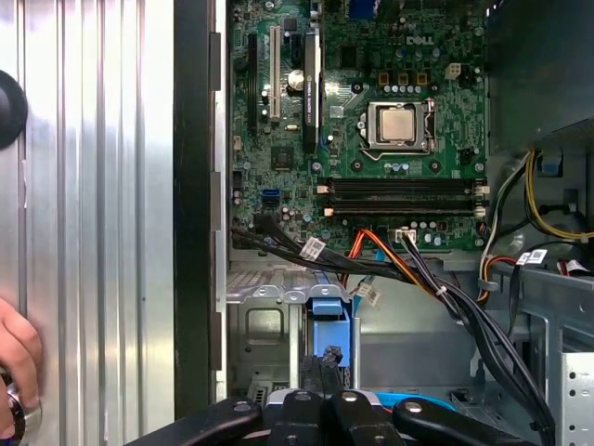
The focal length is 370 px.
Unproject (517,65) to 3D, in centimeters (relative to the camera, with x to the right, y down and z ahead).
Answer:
(19.2, -14.1, 31.7)

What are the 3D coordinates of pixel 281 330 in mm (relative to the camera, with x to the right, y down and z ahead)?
(-15, 102, 364)

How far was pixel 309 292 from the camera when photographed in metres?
0.211

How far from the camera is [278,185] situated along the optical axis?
1.145ft

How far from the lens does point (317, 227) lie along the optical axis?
0.349 metres

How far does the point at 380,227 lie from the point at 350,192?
0.042 metres

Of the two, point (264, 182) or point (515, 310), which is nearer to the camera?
point (515, 310)

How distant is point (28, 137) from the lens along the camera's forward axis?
36.6 cm

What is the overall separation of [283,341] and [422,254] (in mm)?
163

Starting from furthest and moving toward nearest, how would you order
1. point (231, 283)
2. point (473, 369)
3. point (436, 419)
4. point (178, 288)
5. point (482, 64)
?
point (482, 64) > point (473, 369) > point (231, 283) > point (178, 288) > point (436, 419)

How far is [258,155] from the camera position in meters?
0.349

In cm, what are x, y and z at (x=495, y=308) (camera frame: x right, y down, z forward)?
(17.7, 7.3, 32.5)

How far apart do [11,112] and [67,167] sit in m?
0.074

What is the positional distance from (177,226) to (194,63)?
0.282 ft

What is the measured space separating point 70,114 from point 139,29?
0.365 feet

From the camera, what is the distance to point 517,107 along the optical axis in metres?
0.317

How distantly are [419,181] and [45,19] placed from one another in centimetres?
40.4

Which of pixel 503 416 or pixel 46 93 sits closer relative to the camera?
pixel 503 416

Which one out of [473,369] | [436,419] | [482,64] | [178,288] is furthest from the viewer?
[482,64]

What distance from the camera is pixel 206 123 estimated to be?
192mm

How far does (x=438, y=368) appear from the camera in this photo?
0.371m

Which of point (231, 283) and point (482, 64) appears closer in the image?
point (231, 283)

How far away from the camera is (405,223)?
0.347m
